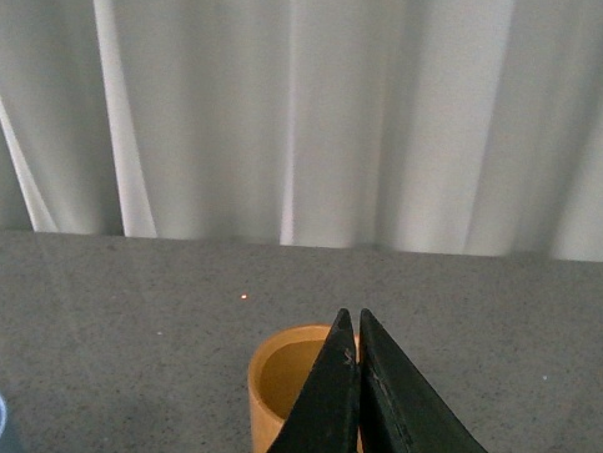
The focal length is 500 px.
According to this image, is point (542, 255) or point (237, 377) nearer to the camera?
point (237, 377)

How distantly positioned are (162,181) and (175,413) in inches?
10.64

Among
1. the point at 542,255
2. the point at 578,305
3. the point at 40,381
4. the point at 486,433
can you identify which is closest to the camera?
the point at 486,433

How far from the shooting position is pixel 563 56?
48.6cm

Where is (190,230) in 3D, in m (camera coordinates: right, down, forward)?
(-0.140, 0.004, 0.626)

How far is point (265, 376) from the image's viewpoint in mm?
297

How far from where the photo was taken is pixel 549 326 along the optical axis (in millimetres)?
506

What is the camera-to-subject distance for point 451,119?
51.2 cm

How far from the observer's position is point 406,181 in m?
0.575

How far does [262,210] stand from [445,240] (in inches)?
8.86

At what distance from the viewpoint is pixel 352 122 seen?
52.7cm

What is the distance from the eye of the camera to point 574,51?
0.487 m

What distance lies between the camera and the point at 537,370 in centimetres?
45.9

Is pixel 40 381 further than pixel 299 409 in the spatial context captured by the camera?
Yes

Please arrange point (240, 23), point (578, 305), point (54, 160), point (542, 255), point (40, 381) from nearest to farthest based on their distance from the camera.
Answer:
point (40, 381) → point (240, 23) → point (578, 305) → point (54, 160) → point (542, 255)

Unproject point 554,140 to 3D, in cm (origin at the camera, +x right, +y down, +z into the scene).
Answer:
(28.0, -9.5, 54.3)

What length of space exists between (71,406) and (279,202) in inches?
12.02

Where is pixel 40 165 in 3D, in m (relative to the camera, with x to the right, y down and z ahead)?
(-0.304, -0.072, 0.575)

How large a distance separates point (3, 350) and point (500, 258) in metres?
0.546

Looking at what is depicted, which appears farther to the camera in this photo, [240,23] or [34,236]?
[34,236]

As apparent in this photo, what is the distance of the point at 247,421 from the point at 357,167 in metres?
0.295

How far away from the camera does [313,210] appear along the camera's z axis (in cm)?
58.8

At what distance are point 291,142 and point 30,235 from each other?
36.5 cm
